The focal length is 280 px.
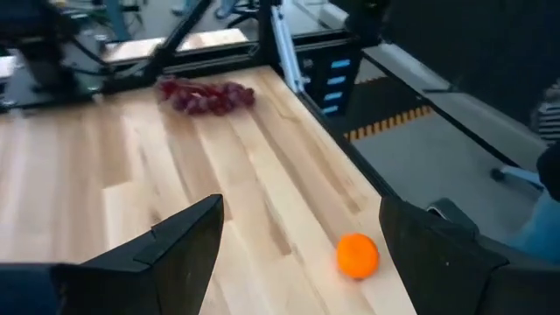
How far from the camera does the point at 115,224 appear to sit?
0.31m

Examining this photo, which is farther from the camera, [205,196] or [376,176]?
[376,176]

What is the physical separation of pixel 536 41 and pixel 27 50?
226.8 centimetres

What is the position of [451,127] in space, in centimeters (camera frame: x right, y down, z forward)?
(110.0, -21.3, 181.9)

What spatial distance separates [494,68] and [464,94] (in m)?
0.25

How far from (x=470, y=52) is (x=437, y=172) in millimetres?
1009

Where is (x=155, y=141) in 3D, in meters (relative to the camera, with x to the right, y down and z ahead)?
(-0.178, -0.027, 0.398)

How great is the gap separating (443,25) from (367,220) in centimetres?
225.5

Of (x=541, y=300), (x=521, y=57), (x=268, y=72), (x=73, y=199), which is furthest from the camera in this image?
(x=521, y=57)

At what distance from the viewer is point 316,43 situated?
59.7 cm

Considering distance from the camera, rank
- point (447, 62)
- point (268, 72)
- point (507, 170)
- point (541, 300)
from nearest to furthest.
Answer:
point (541, 300) → point (268, 72) → point (507, 170) → point (447, 62)

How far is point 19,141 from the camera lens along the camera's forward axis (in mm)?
379

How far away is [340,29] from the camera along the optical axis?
0.64 m

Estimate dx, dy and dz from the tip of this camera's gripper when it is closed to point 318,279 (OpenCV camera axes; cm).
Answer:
(2.6, 10.1, 17.4)

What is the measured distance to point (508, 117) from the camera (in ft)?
6.18

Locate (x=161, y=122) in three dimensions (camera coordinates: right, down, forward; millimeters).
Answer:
(-181, -56, 425)

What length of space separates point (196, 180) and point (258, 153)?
92 mm

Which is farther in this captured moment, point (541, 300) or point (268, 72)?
point (268, 72)

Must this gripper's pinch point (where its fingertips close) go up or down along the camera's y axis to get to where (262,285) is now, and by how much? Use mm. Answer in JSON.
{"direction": "down", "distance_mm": 103}

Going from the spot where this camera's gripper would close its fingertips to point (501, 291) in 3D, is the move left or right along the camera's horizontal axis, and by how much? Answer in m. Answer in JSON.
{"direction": "right", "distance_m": 0.034}

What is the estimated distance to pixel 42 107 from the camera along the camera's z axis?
41.9 centimetres

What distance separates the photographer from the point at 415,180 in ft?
4.90

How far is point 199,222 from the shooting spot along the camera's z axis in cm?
8.1

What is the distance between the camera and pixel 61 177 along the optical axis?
0.35 metres

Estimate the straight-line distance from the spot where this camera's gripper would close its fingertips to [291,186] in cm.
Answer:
25.1

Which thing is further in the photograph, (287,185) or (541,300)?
(287,185)

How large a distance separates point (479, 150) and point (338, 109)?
1.44m
